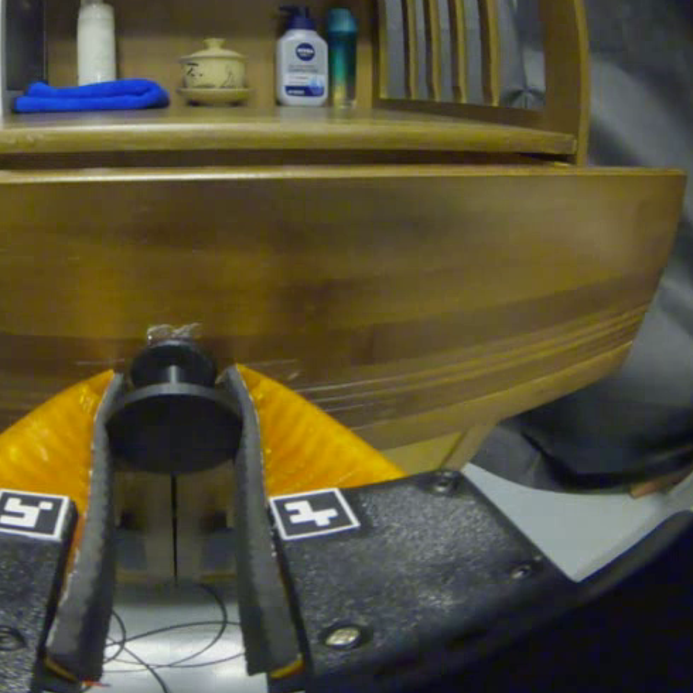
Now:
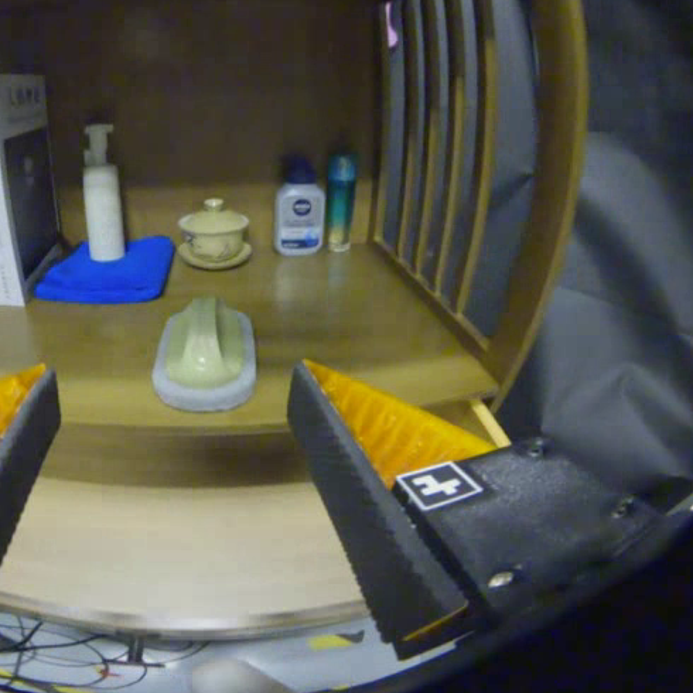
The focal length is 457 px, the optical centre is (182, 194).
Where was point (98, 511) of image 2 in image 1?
hidden
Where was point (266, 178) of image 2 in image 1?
[266, 33]
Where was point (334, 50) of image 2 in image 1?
out of view
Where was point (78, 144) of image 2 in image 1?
out of view
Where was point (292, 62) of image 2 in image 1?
out of view
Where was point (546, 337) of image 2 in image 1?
hidden
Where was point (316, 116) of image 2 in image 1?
out of view
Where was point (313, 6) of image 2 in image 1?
out of view
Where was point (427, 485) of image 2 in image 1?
on the gripper
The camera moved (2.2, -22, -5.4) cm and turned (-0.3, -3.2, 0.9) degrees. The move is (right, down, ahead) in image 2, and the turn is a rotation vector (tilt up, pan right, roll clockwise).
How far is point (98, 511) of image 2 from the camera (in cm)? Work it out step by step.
Match in image 1: hidden, so can't triangulate
Estimated depth ≈ 28.9 cm
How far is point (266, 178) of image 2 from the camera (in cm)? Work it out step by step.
Match in image 1: (266, 33)
Lens distortion: too large to triangulate
Estimated depth ≈ 59.4 cm
